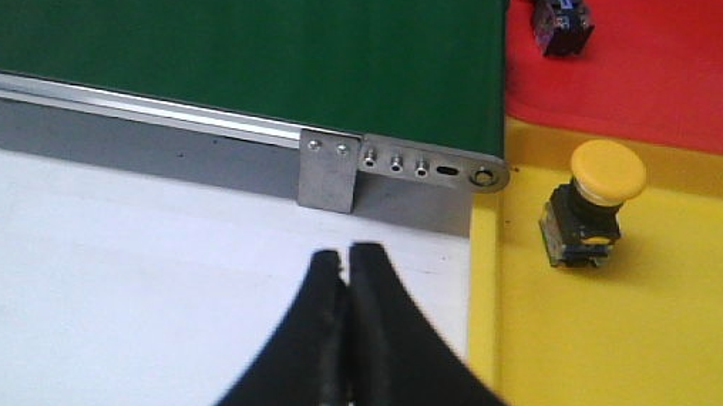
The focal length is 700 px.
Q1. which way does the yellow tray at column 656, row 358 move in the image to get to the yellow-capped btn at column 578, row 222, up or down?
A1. up

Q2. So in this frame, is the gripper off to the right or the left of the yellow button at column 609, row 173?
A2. left

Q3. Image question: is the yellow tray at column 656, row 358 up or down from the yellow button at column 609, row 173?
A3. down

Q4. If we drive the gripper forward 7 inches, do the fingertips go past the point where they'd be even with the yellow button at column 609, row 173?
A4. no

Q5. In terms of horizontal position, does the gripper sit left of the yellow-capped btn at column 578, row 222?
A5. yes

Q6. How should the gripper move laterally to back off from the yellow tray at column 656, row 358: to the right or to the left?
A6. left

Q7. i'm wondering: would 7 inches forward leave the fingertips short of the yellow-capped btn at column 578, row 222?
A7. yes

